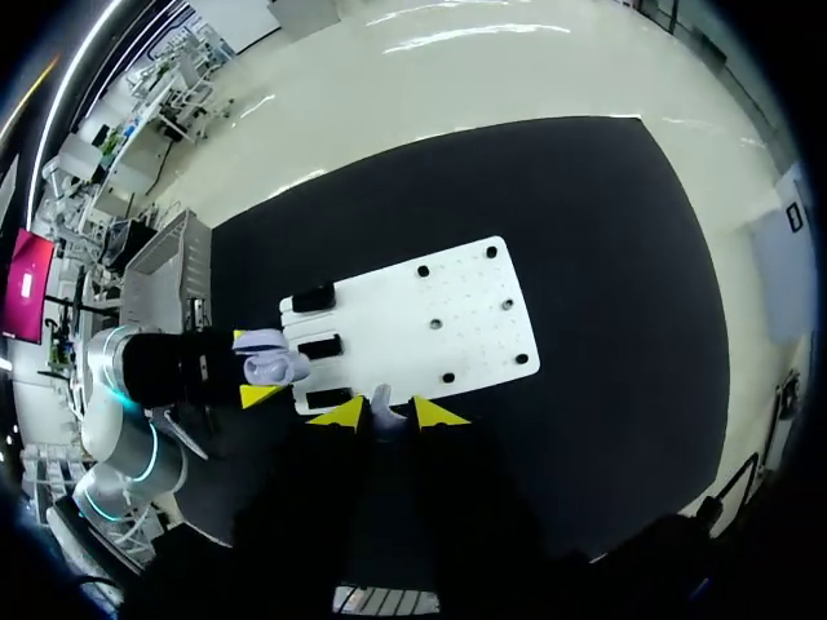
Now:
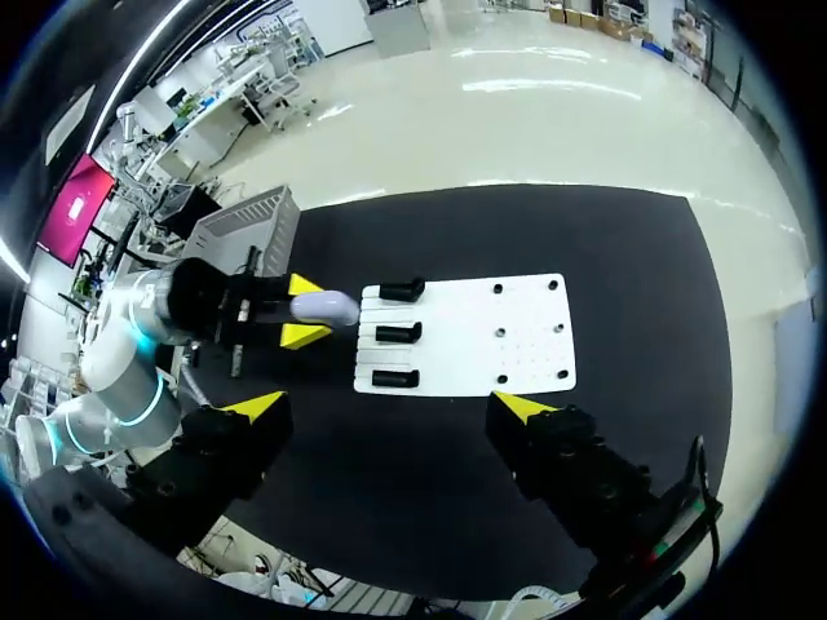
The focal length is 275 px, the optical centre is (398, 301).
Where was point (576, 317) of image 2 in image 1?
[527, 285]
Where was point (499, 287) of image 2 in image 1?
[424, 269]
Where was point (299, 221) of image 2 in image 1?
[212, 241]
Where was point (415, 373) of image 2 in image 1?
[345, 390]
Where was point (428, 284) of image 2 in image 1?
[340, 284]
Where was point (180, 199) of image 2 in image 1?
[121, 238]
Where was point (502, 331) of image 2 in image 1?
[436, 322]
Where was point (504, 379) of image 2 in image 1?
[451, 377]
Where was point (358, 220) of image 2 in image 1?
[264, 225]
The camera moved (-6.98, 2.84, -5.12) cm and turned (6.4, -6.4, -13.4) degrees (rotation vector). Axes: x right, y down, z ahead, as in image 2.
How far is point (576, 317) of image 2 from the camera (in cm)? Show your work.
Same point in image 1: (527, 285)
Lens distortion: too large to triangulate
Depth by eye ≈ 31.4 cm
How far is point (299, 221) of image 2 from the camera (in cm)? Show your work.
Same point in image 1: (212, 241)
Lens distortion: too large to triangulate
Depth by eye ≈ 53.2 cm
